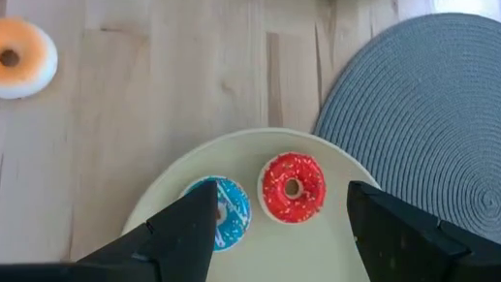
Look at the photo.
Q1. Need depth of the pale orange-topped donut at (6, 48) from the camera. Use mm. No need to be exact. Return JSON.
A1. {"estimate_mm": 187}

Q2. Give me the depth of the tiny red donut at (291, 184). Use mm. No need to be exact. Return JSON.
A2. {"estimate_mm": 228}

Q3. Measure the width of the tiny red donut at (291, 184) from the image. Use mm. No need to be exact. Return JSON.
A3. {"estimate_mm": 48}

